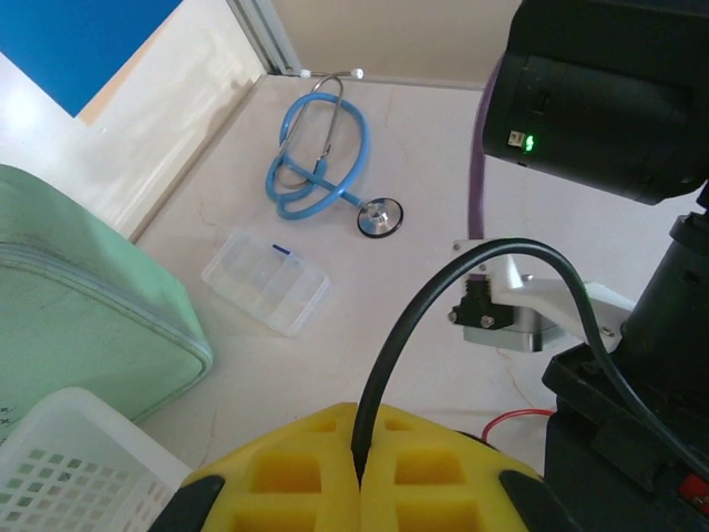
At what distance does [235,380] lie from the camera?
38.4 centimetres

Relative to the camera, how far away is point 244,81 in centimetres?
62.6

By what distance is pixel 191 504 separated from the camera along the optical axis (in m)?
0.057

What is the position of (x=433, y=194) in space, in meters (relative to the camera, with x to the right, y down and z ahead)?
(0.075, -0.068, 0.418)

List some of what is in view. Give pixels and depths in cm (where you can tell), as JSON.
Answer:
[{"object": "single black wire", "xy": [390, 351]}, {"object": "blue stethoscope", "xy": [321, 167], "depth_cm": 47.3}]

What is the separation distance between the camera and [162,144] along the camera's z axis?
1.793 feet

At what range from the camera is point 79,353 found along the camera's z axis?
11.62 inches

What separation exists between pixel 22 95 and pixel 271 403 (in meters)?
0.375

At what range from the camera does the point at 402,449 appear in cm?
7.1

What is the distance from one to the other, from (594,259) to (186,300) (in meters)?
0.350

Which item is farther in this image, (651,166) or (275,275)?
(275,275)

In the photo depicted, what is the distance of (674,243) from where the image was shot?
5.30 inches

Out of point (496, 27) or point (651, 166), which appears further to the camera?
point (496, 27)

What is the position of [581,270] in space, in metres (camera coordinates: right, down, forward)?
(0.176, 0.004, 0.338)

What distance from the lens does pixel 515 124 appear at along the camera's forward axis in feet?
0.434

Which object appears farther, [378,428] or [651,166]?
[651,166]

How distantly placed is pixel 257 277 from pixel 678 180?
0.350 metres

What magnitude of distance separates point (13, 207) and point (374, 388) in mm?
274
